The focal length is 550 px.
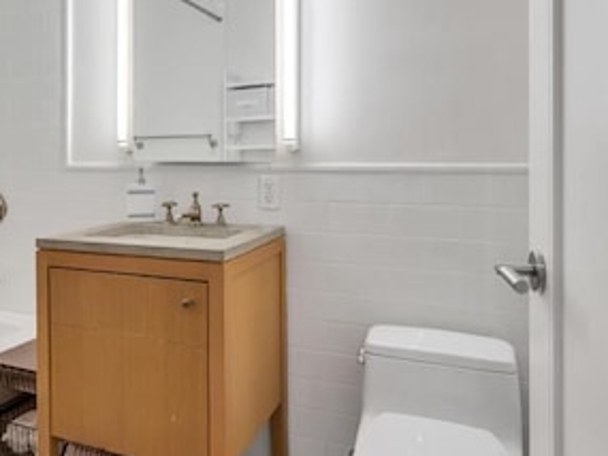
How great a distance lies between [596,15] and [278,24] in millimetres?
1282

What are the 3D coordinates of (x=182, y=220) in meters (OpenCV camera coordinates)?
(-0.47, -0.03, 2.01)

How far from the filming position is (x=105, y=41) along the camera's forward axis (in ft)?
6.87

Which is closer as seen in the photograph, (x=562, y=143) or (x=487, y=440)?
(x=562, y=143)

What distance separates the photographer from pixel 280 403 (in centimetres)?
203

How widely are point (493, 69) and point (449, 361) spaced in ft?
2.87

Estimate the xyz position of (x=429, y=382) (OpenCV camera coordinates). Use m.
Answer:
(0.32, 0.41, 1.70)

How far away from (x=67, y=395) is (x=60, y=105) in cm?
121

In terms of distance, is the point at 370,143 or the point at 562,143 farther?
the point at 370,143

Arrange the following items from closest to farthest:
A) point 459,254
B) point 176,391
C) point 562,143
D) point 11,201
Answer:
point 562,143
point 176,391
point 459,254
point 11,201

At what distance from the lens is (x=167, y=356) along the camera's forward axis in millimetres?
1539

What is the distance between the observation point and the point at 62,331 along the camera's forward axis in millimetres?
1600

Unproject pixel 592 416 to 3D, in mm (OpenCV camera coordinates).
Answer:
(337, 220, 797)

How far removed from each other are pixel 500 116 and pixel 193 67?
1.06 metres

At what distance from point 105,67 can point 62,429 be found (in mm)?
1359

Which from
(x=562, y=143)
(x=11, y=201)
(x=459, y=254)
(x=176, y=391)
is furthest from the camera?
(x=11, y=201)

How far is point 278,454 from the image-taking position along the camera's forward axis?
2058 mm

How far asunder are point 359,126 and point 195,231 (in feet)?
2.25

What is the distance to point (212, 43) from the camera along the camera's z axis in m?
1.95

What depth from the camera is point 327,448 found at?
2048mm

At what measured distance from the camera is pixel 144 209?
2.02 m

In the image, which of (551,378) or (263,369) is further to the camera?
(263,369)

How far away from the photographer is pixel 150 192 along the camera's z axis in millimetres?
2032
